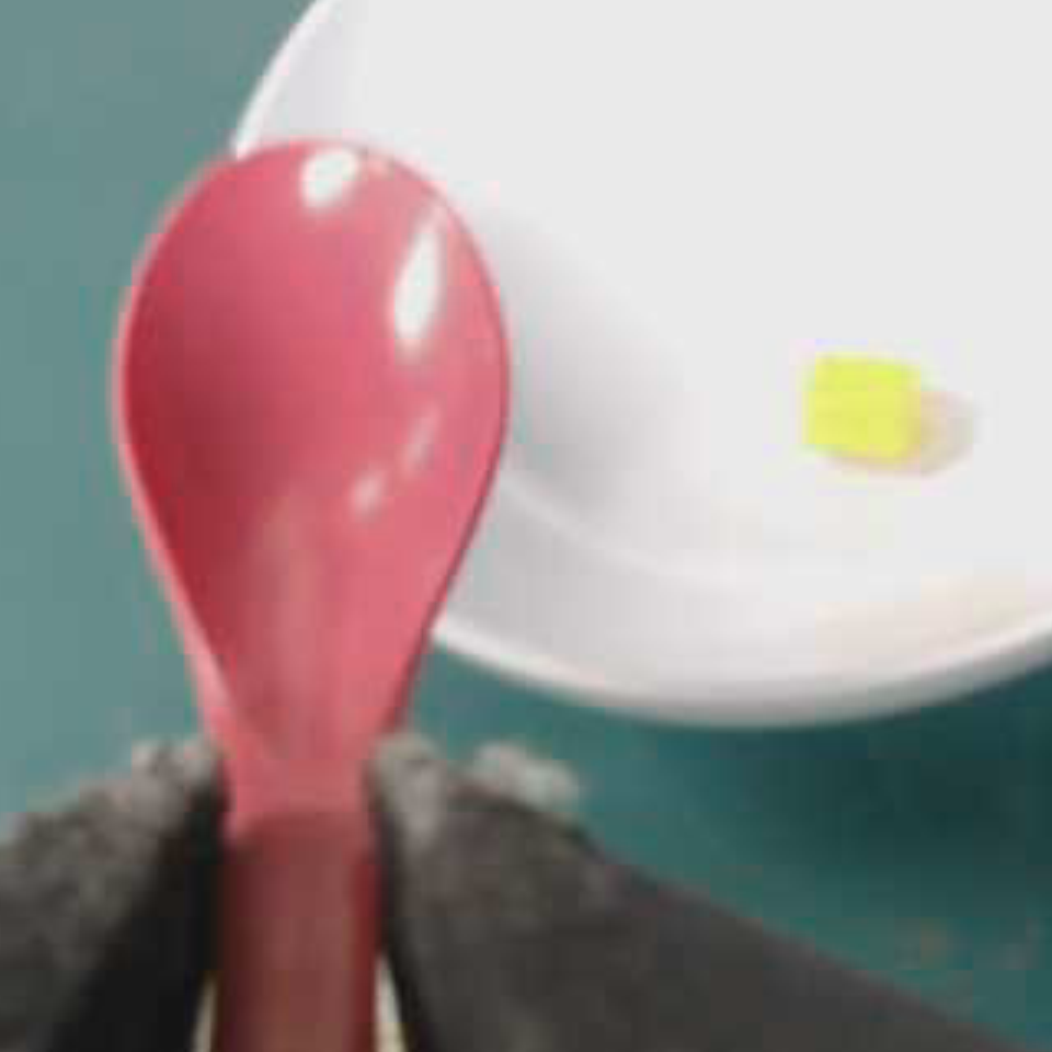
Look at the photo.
**Question:** What's the grasp width for the block (m)? Just the number.
**Answer:** 0.017

**Question:** How much distance separates the camera from the block (m)? Just the number.
**Answer:** 0.298

**Question:** Could you estimate how far the bowl is from the camera (m)? Just the number.
**Answer:** 0.294

**Question:** How far is the bowl seen at (672, 622) to the block seen at (866, 409) (m)? Just the number.
**Answer:** 0.041

